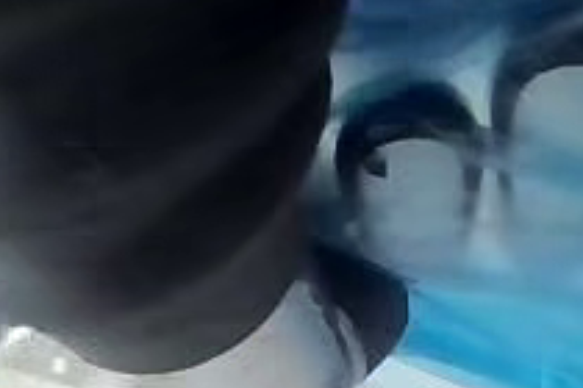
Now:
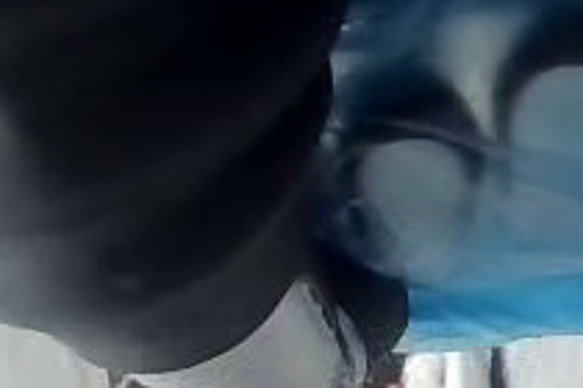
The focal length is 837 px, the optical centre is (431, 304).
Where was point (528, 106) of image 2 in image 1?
moved
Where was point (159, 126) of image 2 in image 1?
on the gripper
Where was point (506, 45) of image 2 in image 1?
moved
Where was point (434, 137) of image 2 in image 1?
moved
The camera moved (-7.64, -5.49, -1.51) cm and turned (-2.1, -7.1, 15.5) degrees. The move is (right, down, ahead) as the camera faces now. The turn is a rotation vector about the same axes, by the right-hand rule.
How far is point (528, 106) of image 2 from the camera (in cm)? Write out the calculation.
In image 1: it moved, so can't triangulate
Estimated depth ≈ 7.4 cm
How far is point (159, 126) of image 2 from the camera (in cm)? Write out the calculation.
In image 1: it moves with the camera, so can't triangulate
Estimated depth ≈ 5.2 cm
